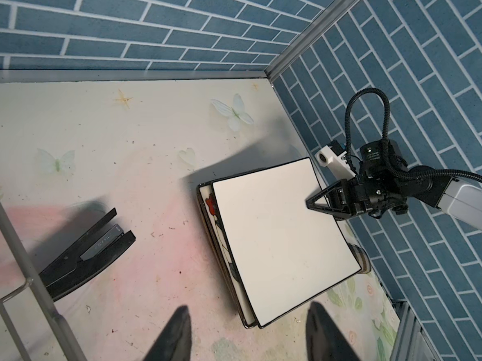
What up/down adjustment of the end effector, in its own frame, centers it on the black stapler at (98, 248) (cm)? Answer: 14.9 down
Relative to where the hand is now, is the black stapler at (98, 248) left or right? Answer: left
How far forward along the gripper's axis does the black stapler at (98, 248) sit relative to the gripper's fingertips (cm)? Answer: 17.3
